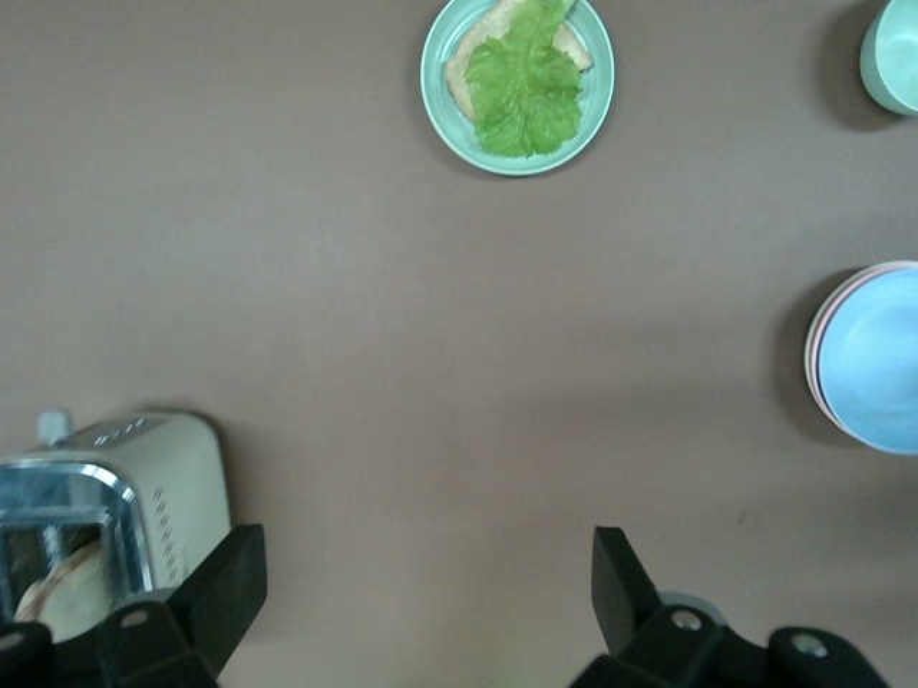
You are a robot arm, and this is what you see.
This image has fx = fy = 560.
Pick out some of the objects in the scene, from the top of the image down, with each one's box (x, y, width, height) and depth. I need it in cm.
- mint green plate: [420, 0, 195, 176]; 58.5 cm
- bread slice: [445, 0, 147, 120]; 55.4 cm
- green lettuce leaf: [465, 0, 117, 158]; 55.8 cm
- blue plate: [818, 268, 100, 186]; 62.2 cm
- white toaster: [0, 413, 231, 209]; 48.8 cm
- bread slice: [14, 540, 101, 102]; 46.5 cm

